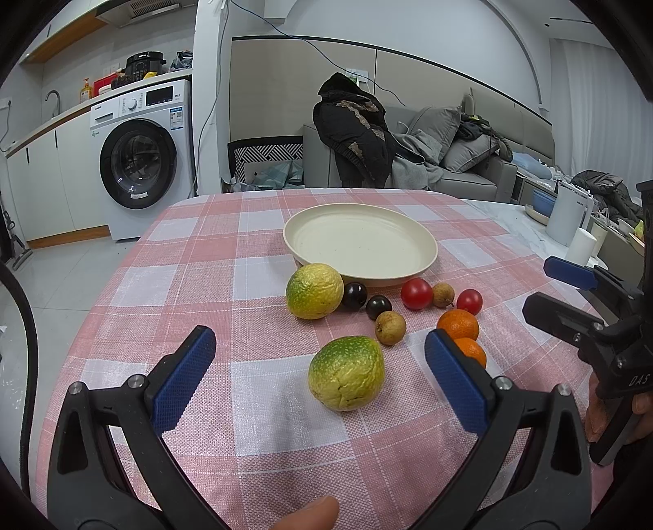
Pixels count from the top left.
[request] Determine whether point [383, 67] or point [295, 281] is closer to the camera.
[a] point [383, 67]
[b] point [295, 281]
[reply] b
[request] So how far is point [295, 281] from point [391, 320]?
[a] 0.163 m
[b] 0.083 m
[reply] b
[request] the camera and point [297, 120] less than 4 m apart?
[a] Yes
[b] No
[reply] a
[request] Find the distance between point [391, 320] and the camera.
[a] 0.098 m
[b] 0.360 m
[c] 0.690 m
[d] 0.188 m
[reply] d
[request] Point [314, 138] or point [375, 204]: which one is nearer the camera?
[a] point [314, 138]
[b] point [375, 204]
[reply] b
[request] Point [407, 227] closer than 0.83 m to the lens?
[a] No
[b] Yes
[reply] b
